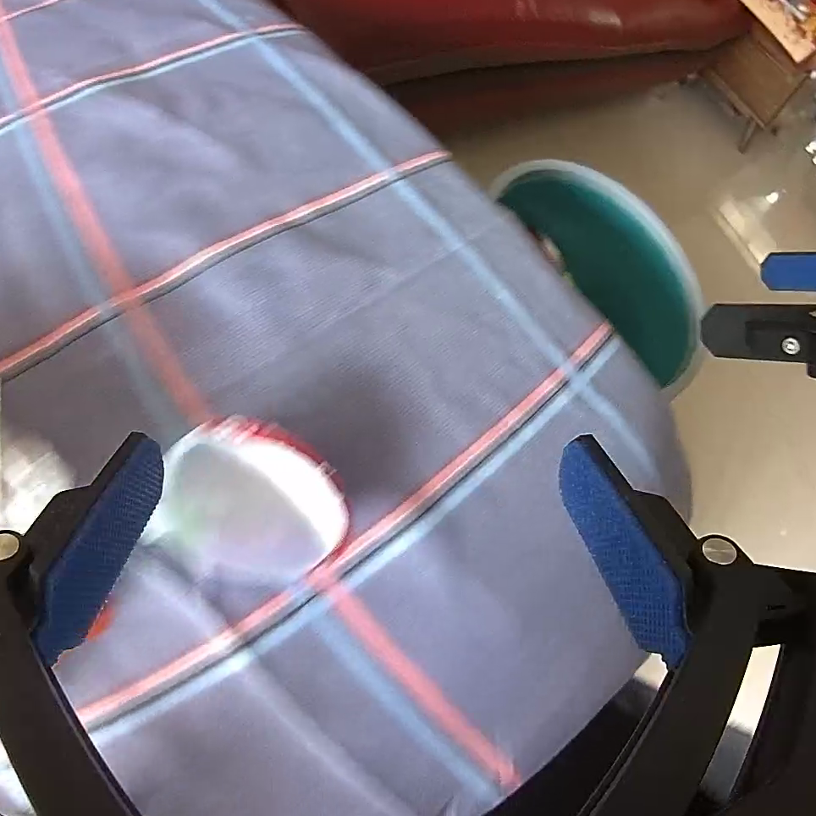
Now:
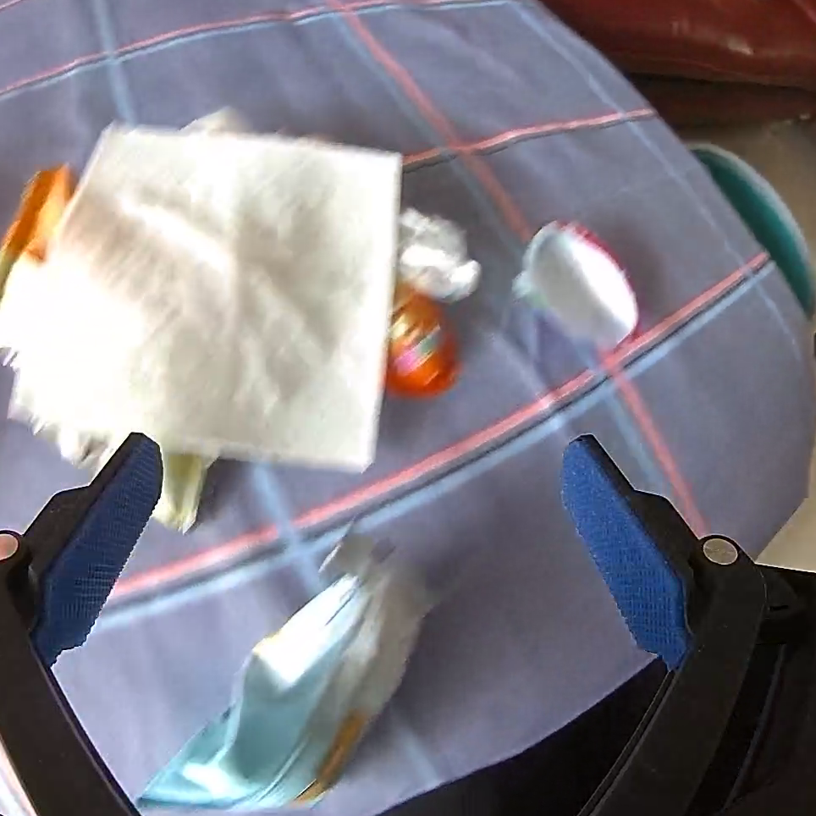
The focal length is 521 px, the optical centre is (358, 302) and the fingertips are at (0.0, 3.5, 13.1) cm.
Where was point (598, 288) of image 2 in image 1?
[286, 490]
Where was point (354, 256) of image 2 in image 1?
out of view
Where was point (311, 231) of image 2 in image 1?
out of view
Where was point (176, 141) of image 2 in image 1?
out of view
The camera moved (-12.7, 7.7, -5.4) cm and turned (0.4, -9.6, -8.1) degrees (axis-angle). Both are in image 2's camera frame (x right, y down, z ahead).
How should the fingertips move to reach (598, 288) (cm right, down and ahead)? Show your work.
Match in image 1: (286, 490)
Lens distortion: too large to triangulate
Estimated depth ~ 24.0 cm
Right of the camera ~ 11.9 cm
Down from the camera ~ -0.7 cm
From the fingertips = (right, down, depth) - fingertips = (11.9, -0.7, 24.0) - (0.0, 3.5, 13.1) = (11.9, -4.2, 10.9) cm
Between the fingers? no
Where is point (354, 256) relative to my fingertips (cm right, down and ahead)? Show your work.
Match in image 1: out of view, so can't triangulate
Estimated depth ~ 20.9 cm
Right of the camera = (x - centre x) * depth / focal length = (354 - 358) * 20.9 / 521 = -0.2 cm
Down from the camera = (y - centre y) * depth / focal length = (256 - 302) * 20.9 / 521 = -1.8 cm
From the fingertips = (right, down, depth) - fingertips = (-0.2, -1.8, 20.9) - (0.0, 3.5, 13.1) = (-0.2, -5.3, 7.8) cm
Between the fingers? no
